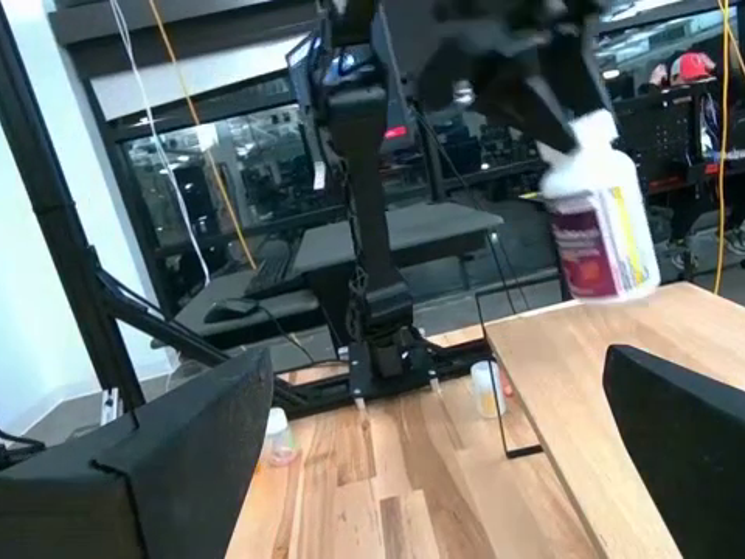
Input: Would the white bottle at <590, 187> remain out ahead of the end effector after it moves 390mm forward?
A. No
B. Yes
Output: A
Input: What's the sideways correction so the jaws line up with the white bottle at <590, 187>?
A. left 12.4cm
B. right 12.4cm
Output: B
